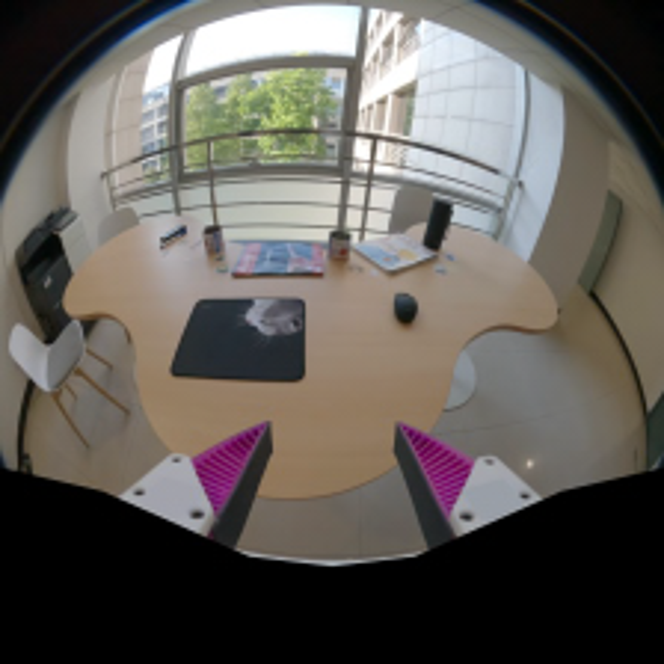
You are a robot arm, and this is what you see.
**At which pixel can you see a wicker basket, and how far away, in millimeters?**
There isn't a wicker basket in this view.

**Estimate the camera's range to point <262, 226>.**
Around 2123 mm.

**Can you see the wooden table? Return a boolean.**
true

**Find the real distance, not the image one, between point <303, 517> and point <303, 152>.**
About 2319 mm.

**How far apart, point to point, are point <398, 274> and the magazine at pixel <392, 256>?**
My estimate is 95 mm.

